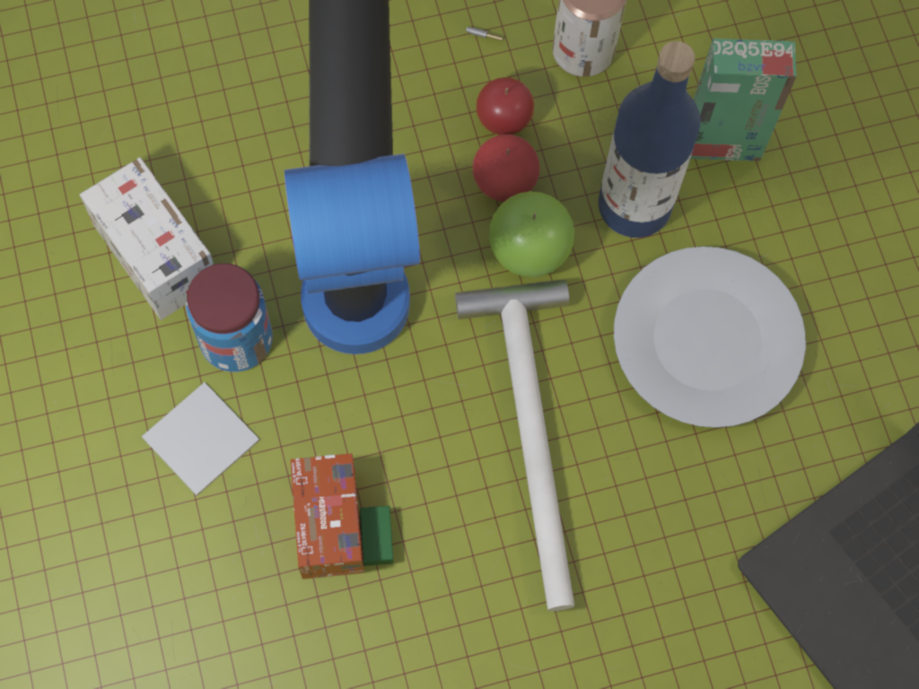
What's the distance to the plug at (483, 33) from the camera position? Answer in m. 1.76 meters
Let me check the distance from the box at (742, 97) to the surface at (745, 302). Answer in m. 0.21 meters
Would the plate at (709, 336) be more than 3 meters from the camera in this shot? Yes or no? no
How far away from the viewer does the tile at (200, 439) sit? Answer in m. 1.60 meters
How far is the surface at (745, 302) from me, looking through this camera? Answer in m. 1.66 meters
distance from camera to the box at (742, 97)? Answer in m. 1.59 meters
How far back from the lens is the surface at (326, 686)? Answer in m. 1.53 meters
